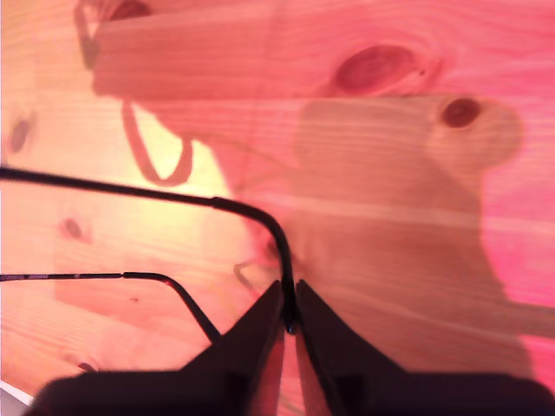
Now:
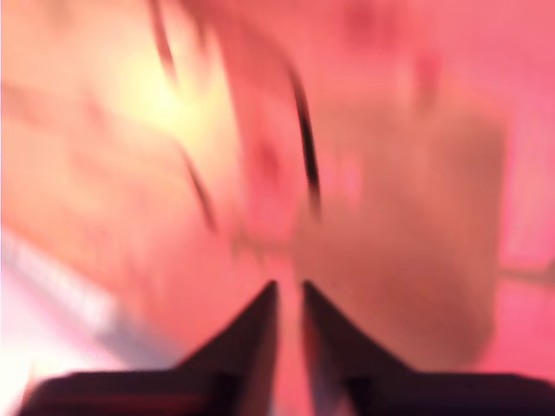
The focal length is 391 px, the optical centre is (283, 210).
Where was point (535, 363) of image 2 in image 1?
out of view
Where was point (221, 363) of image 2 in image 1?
on the gripper
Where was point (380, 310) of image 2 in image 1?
hidden
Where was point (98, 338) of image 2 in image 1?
out of view
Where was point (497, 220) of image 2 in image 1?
out of view
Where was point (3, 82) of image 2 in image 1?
out of view
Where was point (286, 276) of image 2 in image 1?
hidden
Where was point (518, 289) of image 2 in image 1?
out of view
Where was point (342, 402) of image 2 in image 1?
on the gripper
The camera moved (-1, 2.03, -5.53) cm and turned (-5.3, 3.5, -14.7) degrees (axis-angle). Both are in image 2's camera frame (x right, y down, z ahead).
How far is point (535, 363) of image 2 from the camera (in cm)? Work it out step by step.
Match in image 1: out of view, so can't triangulate
Depth ≈ 20.8 cm
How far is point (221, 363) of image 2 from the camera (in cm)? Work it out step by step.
Match in image 1: it moves with the camera, so can't triangulate
Depth ≈ 8.1 cm
